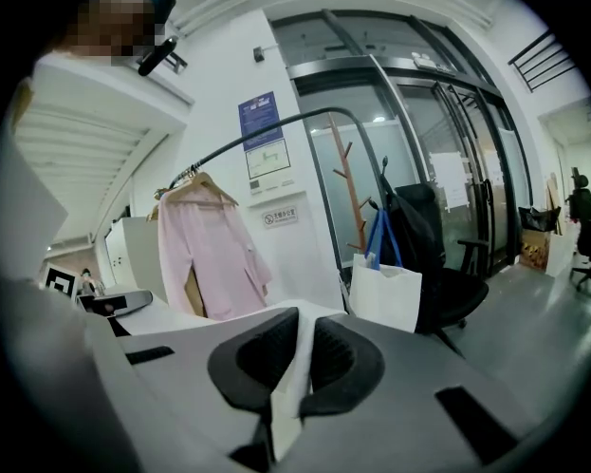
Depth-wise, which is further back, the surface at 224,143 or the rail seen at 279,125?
the surface at 224,143
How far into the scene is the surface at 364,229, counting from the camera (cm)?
roughly 73.0 centimetres
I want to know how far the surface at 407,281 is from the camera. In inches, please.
roughly 12.9 inches
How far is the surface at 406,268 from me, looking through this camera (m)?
roughly 0.379 metres
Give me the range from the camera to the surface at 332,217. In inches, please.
roughly 47.7 inches
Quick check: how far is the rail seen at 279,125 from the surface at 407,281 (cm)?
roughly 70.3 centimetres
